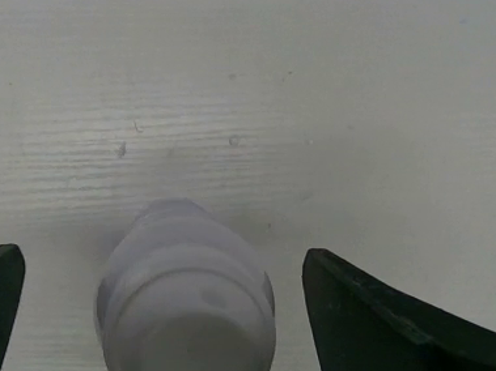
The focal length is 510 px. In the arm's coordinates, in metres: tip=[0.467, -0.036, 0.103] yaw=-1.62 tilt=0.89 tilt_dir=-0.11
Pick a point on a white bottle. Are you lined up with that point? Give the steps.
White bottle: pixel (185, 299)
Going straight down, the gripper lands at: (162, 258)
Error right in the image ~ 0.002 m
Error up in the image ~ 0.001 m
Image right, in the arm's axes = (cos(yaw), sin(yaw)) = (cos(-1.62), sin(-1.62)) = (-0.049, -0.999)
Image up, in the arm's axes = (-sin(yaw), cos(yaw)) = (0.999, -0.049)
Move = error right * image right + error up * image up = 0.002 * (-0.049, -0.999) + 0.001 * (0.999, -0.049) = (0.001, -0.002) m
Target = tip + move = (0.467, -0.036) + (0.001, -0.002) = (0.468, -0.038) m
Length of the move = sqrt(0.001**2 + (-0.002)**2) = 0.002 m
Lined up (within 0.02 m)? 0.002 < 0.02, so yes
